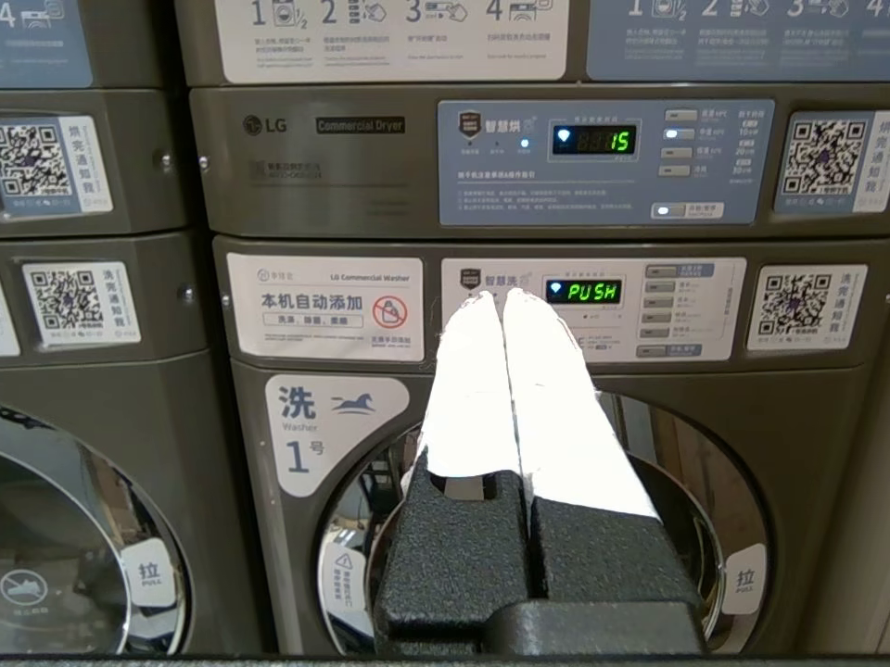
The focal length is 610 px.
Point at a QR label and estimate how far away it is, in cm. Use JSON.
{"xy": [80, 293], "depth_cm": 59.6}
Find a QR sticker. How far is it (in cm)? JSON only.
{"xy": [825, 149], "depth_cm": 51.9}
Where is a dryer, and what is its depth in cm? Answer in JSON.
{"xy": [51, 540], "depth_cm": 71.3}
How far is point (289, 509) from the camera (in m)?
0.68
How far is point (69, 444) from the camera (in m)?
0.66
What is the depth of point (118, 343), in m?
0.62
